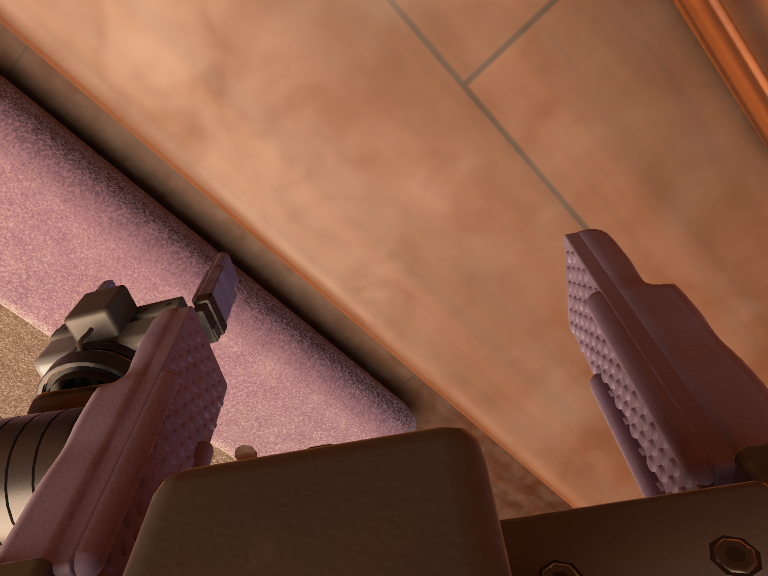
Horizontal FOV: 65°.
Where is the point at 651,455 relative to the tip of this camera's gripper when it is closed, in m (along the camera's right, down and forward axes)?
(0.049, 0.024, -0.048)

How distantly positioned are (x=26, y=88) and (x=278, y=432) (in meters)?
0.73

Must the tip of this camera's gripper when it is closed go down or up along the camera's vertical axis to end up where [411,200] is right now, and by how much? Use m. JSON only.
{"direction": "up", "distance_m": 0.045}

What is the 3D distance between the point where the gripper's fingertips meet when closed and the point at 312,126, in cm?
11.6

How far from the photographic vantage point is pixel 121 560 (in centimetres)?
10.4

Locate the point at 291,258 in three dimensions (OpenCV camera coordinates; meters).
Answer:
(-0.042, -0.014, 0.275)

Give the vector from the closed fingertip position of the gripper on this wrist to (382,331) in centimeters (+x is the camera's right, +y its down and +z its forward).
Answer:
(-0.1, 1.4, 13.7)

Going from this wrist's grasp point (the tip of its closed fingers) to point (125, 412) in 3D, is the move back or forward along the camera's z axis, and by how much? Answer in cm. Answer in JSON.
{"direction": "back", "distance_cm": 3.8}

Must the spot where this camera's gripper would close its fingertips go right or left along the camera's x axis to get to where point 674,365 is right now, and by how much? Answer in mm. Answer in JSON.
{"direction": "right", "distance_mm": 48}

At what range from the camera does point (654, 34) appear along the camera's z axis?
228 mm

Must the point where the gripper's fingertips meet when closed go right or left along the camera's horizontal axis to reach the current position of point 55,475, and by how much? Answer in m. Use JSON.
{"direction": "left", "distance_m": 0.059}

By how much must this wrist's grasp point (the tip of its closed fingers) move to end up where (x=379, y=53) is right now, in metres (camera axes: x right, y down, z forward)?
(-0.002, -0.097, 0.072)

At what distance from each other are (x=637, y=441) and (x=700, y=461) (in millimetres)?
33

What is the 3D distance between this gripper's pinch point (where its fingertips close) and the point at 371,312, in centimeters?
13.0

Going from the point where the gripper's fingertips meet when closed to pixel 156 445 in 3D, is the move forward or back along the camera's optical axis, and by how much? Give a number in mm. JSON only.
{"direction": "back", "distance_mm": 36}

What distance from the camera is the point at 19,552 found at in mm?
94

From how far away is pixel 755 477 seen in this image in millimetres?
79

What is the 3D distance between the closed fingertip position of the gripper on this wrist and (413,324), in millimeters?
135

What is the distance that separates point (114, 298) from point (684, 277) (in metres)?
0.34

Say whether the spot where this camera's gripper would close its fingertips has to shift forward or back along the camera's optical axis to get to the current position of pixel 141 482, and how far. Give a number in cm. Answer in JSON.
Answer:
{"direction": "back", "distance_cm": 4.4}
